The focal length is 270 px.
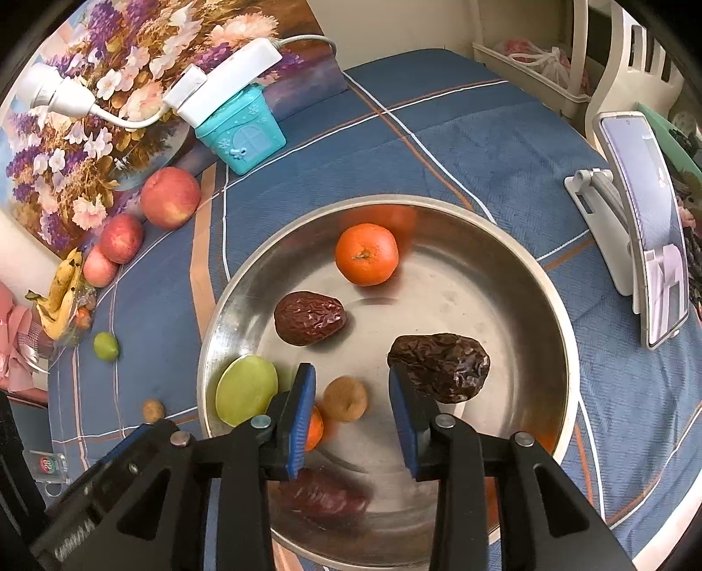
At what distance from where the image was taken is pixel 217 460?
0.063 metres

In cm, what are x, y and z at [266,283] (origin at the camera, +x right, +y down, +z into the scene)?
(-6.0, -1.3, 18.7)

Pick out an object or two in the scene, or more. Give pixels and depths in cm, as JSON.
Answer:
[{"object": "dark date", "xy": [443, 367], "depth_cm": 12.3}, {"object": "green fruit", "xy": [247, 390], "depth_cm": 15.0}, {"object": "tangerine", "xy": [367, 254], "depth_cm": 15.5}, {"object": "steel bowl", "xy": [515, 248], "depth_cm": 12.9}, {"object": "red date", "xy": [309, 318], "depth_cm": 16.0}, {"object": "small brown fruit", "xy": [345, 400], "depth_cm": 14.7}]

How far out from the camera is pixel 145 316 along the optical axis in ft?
0.809

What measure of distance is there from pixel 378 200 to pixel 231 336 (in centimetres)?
13.9

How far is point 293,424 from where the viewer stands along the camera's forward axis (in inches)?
3.13

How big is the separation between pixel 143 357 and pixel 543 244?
391 mm

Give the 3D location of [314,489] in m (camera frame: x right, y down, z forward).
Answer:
(-0.022, 0.113, 0.133)

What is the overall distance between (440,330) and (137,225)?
416mm

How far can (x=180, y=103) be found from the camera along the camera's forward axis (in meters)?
0.169

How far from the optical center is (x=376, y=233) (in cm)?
15.7

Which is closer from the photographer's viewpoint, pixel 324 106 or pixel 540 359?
pixel 540 359

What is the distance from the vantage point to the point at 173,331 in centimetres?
22.4

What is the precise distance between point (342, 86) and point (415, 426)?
380 mm

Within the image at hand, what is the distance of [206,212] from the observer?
0.864ft

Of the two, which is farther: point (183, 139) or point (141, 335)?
point (183, 139)

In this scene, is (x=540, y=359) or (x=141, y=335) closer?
(x=540, y=359)

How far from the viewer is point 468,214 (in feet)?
0.471
